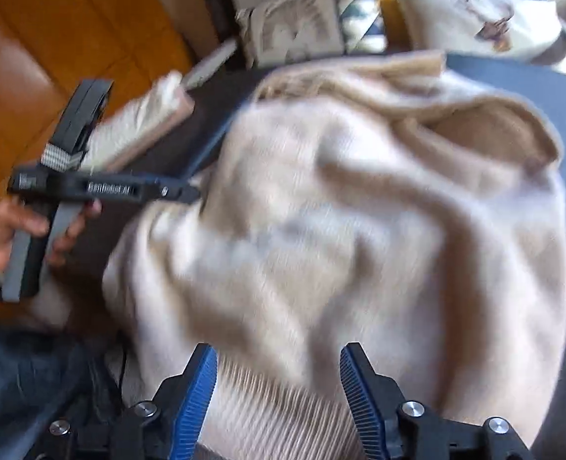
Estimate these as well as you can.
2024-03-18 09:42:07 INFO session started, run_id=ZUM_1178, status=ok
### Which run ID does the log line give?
ZUM_1178

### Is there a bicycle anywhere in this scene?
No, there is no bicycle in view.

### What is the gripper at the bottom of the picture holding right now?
Nothing; its jaws are open.

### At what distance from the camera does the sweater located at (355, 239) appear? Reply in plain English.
The depth is 20.8 centimetres.

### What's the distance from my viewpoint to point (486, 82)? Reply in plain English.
Roughly 32.7 centimetres from the viewpoint.

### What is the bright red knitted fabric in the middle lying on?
The fabric is beige, on a dark surface.

